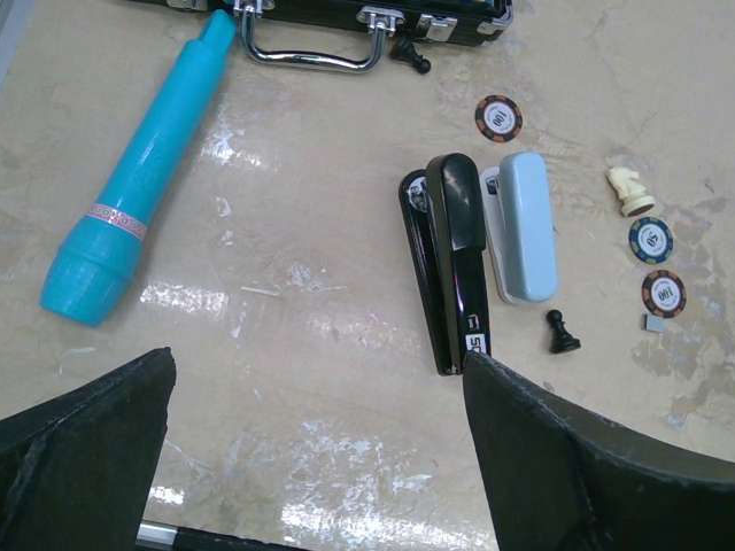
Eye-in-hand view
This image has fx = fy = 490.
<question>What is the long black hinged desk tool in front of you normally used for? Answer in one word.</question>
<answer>Stapling</answer>
<question>depth from camera for the point at [454, 30]
(in centimetres)</question>
<answer>37.8</answer>
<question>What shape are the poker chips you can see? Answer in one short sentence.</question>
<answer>The poker chips are round, flat discs.</answer>
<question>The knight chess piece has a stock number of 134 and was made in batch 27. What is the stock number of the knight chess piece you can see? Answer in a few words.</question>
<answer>Stock number 134</answer>
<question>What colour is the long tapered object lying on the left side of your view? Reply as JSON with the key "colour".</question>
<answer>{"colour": "turquoise"}</answer>
